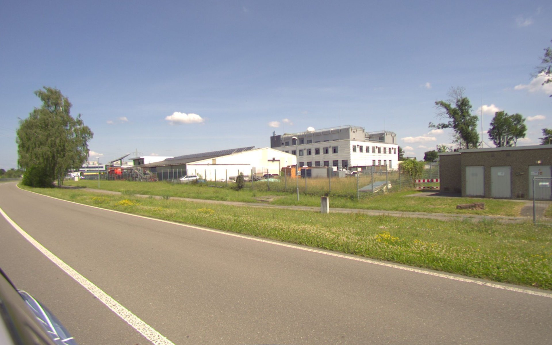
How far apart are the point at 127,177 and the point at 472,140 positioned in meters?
74.7

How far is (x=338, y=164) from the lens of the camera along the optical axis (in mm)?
76764

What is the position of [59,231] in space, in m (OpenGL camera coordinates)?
(-6.12, -1.68, -8.28)

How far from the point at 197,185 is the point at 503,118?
6232 centimetres

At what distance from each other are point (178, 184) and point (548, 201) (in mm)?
41145

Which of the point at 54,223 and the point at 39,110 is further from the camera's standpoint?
the point at 39,110

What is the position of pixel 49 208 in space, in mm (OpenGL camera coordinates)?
(-12172, -1931, -15682)

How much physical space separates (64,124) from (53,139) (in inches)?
133

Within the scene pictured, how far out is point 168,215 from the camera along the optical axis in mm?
10607

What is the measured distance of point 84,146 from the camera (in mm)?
47802

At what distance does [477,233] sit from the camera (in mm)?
7809

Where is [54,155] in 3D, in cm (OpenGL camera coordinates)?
(-3217, 237, -4250)

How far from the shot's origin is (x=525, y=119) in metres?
59.9

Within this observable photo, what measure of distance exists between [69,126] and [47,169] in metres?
8.03

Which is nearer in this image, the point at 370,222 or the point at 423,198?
the point at 370,222

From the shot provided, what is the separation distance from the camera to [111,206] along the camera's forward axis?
14374mm

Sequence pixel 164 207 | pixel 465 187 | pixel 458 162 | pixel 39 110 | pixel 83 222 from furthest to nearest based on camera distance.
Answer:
pixel 39 110 → pixel 458 162 → pixel 465 187 → pixel 164 207 → pixel 83 222

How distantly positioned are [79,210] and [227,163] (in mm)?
45143

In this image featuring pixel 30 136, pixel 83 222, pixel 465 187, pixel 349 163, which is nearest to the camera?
pixel 83 222

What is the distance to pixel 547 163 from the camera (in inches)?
679

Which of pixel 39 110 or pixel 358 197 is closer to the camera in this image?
pixel 358 197

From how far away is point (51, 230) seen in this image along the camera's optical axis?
27.4 ft

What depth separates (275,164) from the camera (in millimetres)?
68564
